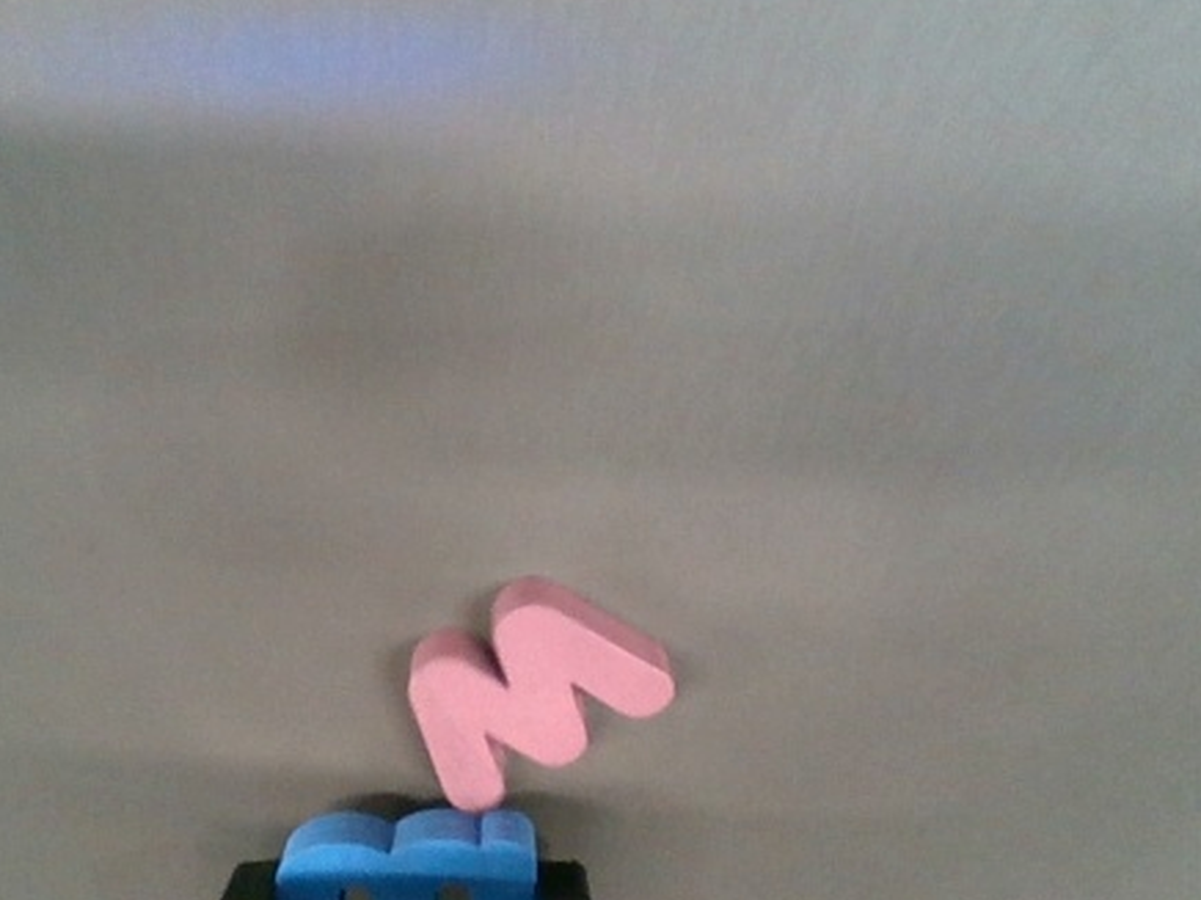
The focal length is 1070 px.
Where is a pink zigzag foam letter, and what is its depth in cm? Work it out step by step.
Pixel: (563, 645)
Edge pixels: (426, 740), (623, 624)
Size in pixels = √((623 − 426)² + (740 − 624)²) = 229 px
True size ≈ 3.1 cm
Depth = focal length × true size ÷ size in pixels = 1070 × 3.1 ÷ 229 = 14.5 cm
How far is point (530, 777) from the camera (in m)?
0.157
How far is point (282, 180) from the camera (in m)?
0.123
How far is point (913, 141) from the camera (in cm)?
11.9
